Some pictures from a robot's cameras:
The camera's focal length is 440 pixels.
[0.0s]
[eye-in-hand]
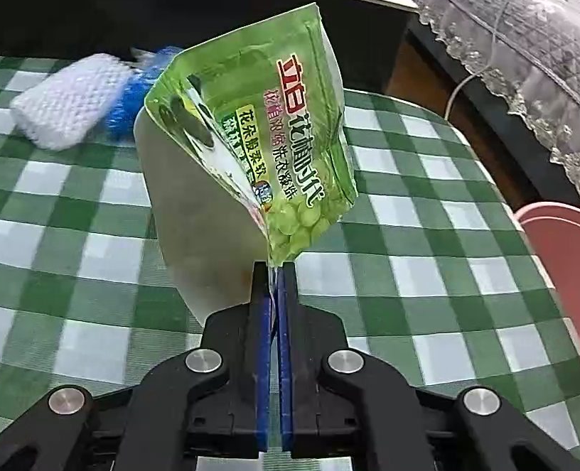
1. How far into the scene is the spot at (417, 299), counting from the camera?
0.248 m
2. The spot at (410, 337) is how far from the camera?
0.230 m
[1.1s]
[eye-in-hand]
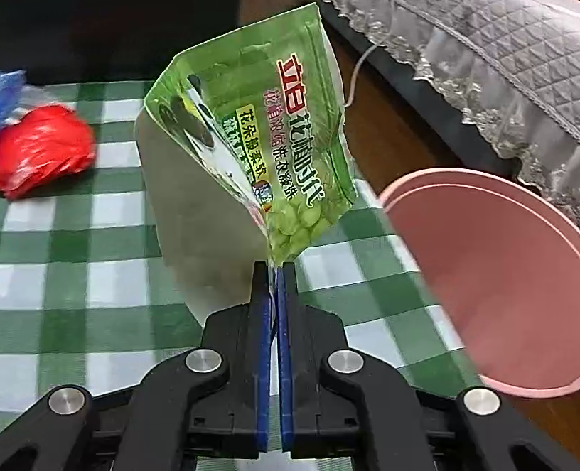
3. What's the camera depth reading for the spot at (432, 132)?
1.020 m
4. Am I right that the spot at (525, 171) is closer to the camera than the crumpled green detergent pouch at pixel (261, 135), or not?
Nope
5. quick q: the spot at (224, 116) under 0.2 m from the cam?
Yep
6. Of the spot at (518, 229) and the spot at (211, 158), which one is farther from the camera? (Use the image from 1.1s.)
The spot at (518, 229)
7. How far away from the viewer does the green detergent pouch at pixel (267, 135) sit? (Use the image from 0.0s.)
0.159 m
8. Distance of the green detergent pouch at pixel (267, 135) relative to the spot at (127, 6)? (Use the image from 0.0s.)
0.261 m
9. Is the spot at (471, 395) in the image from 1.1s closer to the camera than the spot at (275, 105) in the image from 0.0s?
Yep
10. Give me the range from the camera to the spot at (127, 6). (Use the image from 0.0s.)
0.320 m
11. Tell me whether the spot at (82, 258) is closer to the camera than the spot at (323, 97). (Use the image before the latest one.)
Nope
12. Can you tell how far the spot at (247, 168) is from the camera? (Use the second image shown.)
0.158 m
